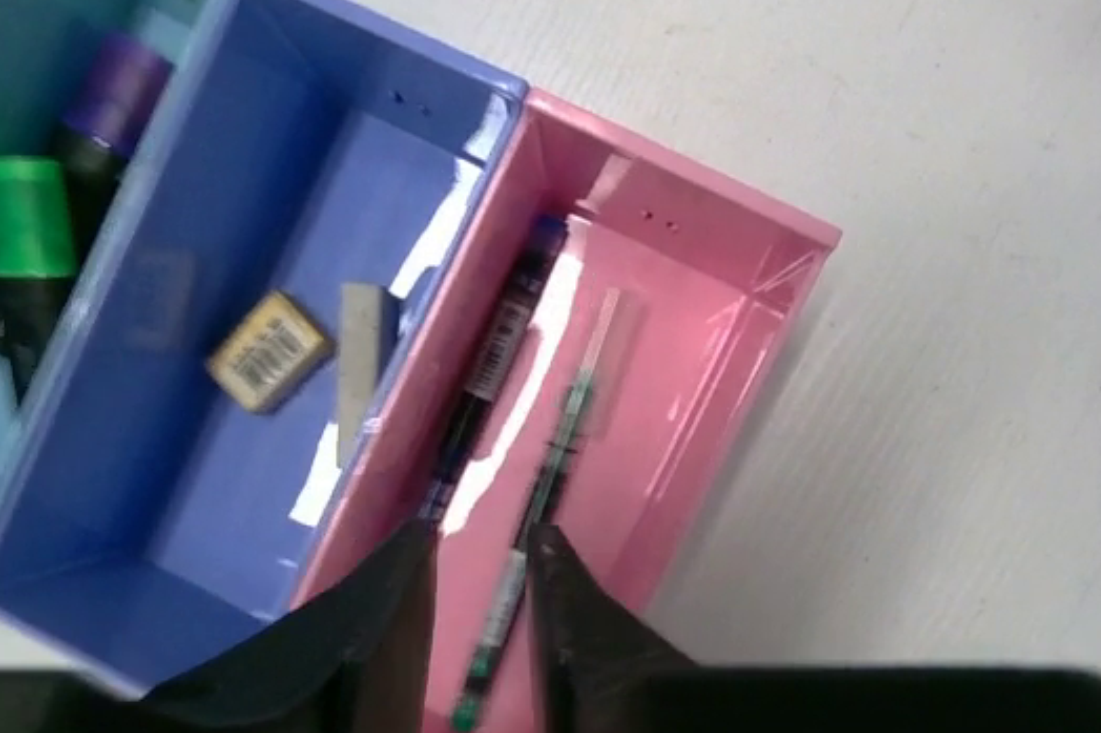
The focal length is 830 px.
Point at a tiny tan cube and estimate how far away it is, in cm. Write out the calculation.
Position in the image: (276, 347)
Edges: (230, 393), (308, 315)
Size in the image = √((308 − 230)² + (393 − 315)²) = 110 px
Real size ≈ 3.4 cm
Depth = focal length × real size / size in the image = 830 × 3.4 / 110 = 25.7 cm
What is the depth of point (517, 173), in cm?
19.1
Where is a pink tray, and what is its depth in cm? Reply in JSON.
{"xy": [715, 263], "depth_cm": 23.2}
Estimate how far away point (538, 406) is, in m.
0.253
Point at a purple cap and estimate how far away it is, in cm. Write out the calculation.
Position in the image: (112, 110)
Edges: (95, 140), (146, 46)
Size in the image = √((146 − 95)² + (140 − 46)²) = 107 px
Real size ≈ 3.2 cm
Depth = focal length × real size / size in the image = 830 × 3.2 / 107 = 24.8 cm
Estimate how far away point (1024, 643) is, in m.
0.247
